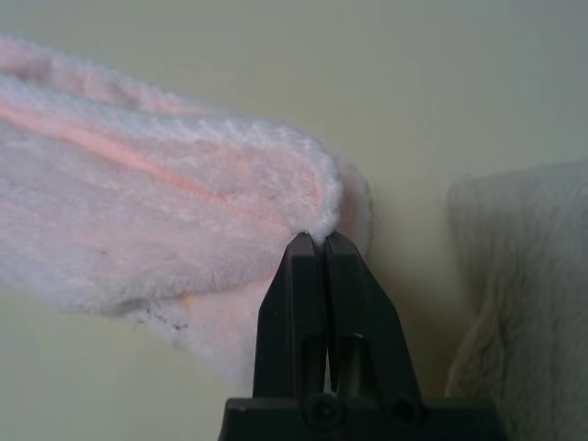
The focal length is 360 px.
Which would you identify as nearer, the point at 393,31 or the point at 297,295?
the point at 297,295

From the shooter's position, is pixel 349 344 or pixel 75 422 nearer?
pixel 349 344

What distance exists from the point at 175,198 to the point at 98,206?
36 mm

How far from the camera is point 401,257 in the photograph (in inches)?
6.75

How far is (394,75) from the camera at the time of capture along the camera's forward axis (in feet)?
0.630

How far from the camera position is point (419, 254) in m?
0.171

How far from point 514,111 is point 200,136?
0.157 m

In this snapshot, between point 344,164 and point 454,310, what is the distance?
0.085m

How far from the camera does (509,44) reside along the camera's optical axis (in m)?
0.190

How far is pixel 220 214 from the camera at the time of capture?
153 millimetres

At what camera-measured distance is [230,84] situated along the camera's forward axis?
199 mm

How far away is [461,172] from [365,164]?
0.047 meters

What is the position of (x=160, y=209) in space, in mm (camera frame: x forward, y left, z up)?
(157, 56, 5)

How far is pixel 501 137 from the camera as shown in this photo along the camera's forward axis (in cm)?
18.1

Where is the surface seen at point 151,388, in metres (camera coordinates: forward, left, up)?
(0.168, 0.065, -0.079)

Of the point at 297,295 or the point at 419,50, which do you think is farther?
the point at 419,50

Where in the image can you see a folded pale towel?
(524, 302)

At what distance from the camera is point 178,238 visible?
156 mm
